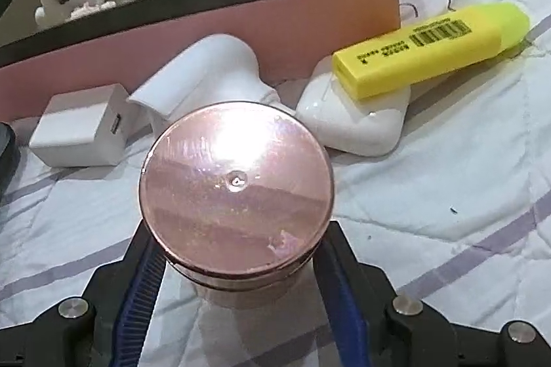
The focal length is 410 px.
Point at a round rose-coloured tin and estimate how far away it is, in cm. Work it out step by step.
Position in the image: (235, 185)
Endpoints: (139, 196), (332, 196)
Size in the image = 332 − 139 = 193 px
True size ≈ 4.3 cm
Depth = focal length × true size ÷ size in the image = 410 × 4.3 ÷ 193 = 9.1 cm
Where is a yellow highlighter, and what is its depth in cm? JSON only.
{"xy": [428, 48], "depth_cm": 14.0}
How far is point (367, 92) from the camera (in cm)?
14.0
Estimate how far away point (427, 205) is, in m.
0.129
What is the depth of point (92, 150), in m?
0.185
